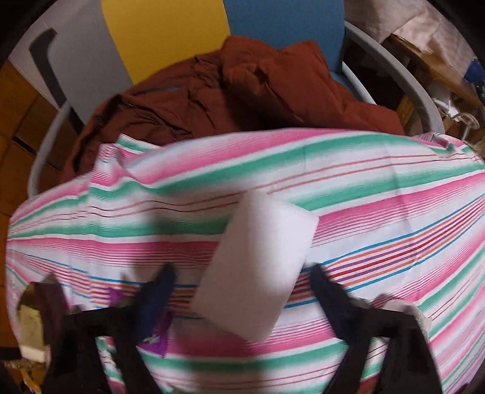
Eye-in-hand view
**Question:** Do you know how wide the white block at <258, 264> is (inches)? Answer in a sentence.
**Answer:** Side to side, the width of the white block at <258, 264> is about 2.3 in.

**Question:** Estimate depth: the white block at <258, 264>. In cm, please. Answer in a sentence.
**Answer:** The estimated depth of the white block at <258, 264> from the camera is 11.7 cm.

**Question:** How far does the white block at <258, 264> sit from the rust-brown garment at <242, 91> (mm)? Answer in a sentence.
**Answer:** Measured point to point, the rust-brown garment at <242, 91> and the white block at <258, 264> are 216 mm apart.

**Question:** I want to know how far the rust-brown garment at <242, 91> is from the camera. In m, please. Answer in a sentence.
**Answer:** The distance from the camera to the rust-brown garment at <242, 91> is 0.211 m.

